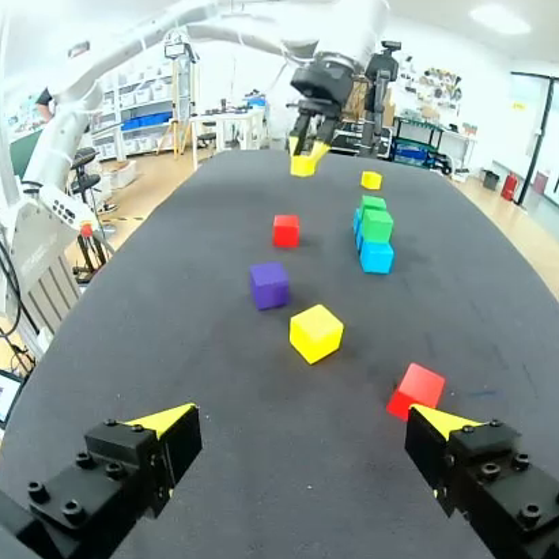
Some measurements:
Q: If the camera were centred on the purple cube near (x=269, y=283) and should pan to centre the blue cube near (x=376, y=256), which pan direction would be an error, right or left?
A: Left
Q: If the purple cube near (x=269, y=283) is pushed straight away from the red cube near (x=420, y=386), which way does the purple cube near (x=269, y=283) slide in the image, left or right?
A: Left
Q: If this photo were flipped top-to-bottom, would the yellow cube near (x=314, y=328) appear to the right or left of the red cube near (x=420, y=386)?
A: Left
